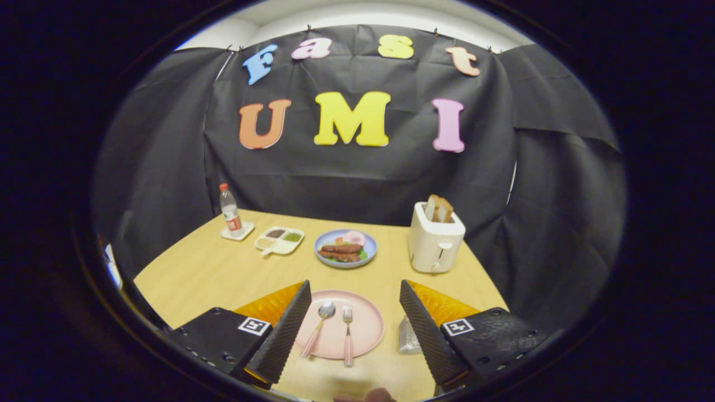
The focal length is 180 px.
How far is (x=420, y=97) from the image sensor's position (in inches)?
25.18

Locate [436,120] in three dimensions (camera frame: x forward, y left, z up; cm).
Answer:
(67.0, -32.9, 42.5)

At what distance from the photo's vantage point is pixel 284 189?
0.796 meters

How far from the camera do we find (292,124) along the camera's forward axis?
0.699 metres

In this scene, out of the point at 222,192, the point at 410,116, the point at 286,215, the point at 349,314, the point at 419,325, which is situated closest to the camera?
the point at 419,325

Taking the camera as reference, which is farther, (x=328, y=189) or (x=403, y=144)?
(x=328, y=189)

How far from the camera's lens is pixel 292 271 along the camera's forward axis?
0.428 m

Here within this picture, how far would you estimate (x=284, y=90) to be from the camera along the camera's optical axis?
2.089 ft

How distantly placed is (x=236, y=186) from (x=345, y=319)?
907 millimetres

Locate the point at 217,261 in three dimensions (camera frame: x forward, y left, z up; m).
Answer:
(0.389, 0.448, -0.202)

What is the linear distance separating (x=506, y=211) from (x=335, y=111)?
104.5 centimetres

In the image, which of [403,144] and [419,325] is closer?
[419,325]

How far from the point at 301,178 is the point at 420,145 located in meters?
0.554

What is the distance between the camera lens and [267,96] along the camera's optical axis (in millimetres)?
644

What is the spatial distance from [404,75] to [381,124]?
326mm

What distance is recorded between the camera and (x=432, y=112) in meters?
0.660

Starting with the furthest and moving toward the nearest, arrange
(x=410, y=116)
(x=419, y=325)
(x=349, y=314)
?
(x=410, y=116) → (x=349, y=314) → (x=419, y=325)

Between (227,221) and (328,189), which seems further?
(328,189)

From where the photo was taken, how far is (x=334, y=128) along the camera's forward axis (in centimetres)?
71.4

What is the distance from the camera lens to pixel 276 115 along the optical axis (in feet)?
2.234

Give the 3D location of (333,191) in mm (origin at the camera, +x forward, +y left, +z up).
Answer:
(795, 129, 66)

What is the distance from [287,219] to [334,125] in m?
0.513

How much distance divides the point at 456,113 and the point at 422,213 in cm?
59.4
